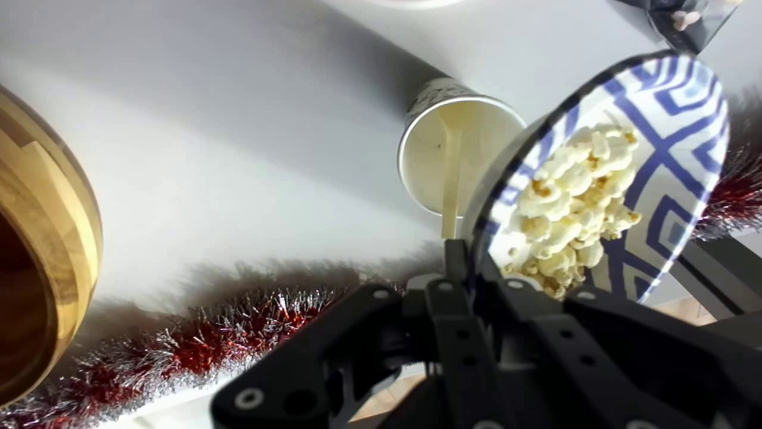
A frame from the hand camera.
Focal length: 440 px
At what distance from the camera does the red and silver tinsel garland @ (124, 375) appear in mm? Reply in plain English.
The red and silver tinsel garland @ (124, 375) is at a depth of 462 millimeters.
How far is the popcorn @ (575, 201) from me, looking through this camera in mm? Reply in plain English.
The popcorn @ (575, 201) is at a depth of 182 millimeters.
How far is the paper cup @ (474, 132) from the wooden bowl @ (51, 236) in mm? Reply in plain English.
Going straight from the paper cup @ (474, 132) to the wooden bowl @ (51, 236) covers 303 millimeters.
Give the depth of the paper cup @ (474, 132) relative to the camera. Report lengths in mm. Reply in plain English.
The paper cup @ (474, 132) lies at roughly 338 millimeters from the camera.
